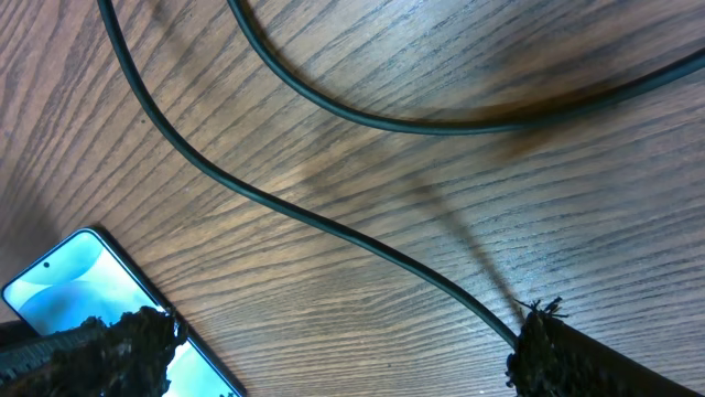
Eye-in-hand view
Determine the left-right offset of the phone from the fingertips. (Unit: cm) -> 17.4 to the left
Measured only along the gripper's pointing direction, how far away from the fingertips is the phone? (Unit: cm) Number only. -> 11.4
